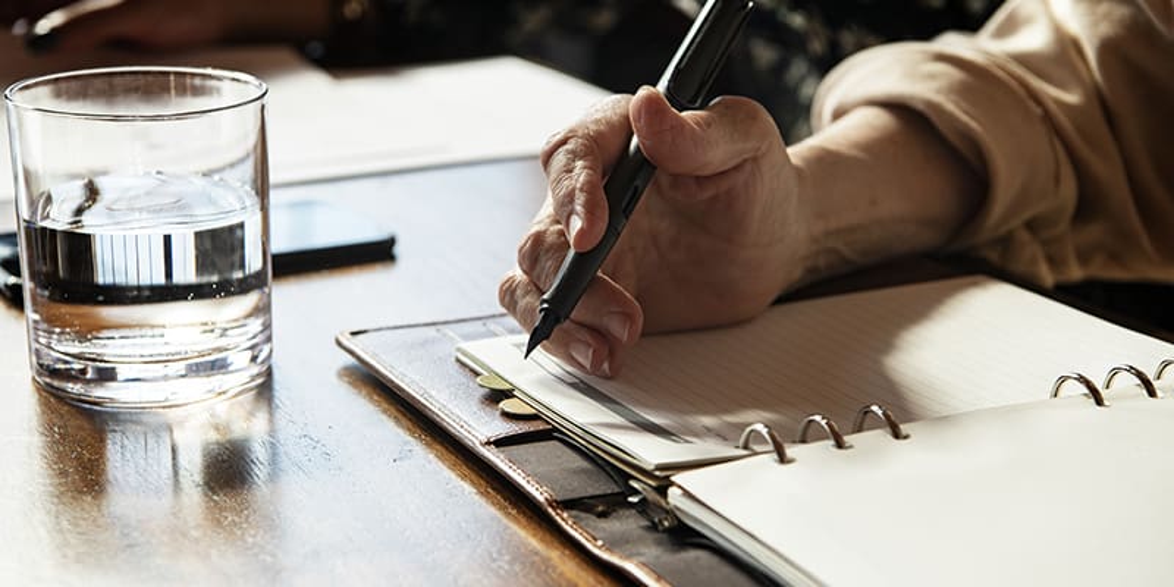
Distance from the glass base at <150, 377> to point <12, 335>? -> 8.9cm
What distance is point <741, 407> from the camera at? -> 68.7cm
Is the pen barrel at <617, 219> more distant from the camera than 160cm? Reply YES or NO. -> NO
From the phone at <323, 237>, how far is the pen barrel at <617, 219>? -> 17.8cm
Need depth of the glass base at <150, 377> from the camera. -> 70.6cm
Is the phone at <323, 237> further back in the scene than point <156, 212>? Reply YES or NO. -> YES
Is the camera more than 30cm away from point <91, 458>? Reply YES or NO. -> YES
